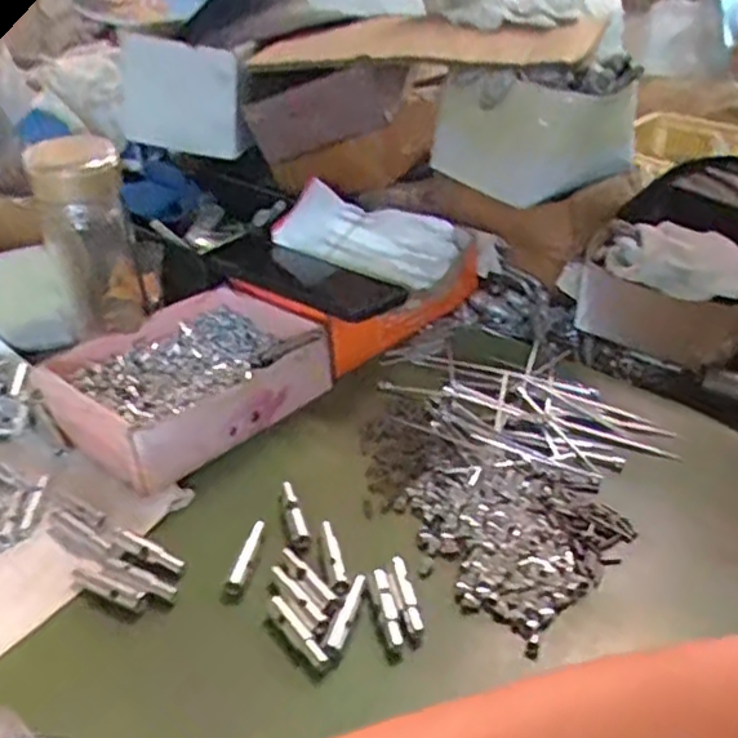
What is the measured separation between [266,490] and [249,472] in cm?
2.8

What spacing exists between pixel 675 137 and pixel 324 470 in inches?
64.57

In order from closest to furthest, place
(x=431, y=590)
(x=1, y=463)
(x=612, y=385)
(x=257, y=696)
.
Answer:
(x=257, y=696), (x=431, y=590), (x=1, y=463), (x=612, y=385)

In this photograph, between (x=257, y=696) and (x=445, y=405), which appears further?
(x=445, y=405)

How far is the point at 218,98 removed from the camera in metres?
0.718

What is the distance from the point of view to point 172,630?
0.432 m

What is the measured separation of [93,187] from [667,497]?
460mm

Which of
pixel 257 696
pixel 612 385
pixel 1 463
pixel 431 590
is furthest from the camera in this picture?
pixel 612 385

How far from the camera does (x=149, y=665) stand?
16.50 inches

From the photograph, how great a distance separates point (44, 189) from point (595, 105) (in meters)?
0.426

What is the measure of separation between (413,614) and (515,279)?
0.374 m

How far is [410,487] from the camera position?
513 mm

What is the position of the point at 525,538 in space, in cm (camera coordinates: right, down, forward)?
(9.6, 10.4, 47.0)

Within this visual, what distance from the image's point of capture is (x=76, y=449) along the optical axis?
0.557 m

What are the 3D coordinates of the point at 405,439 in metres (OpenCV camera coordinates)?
(0.026, 0.050, 0.553)

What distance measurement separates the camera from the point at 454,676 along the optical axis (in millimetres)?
411

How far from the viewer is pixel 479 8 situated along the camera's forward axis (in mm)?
664

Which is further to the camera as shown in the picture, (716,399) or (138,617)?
(716,399)

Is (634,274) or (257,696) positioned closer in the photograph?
(257,696)

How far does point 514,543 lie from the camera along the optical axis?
467 millimetres

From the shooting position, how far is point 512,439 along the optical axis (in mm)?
542

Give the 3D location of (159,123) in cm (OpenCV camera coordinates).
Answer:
(-20.6, -24.1, 75.5)

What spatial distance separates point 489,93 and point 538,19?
9.2 centimetres
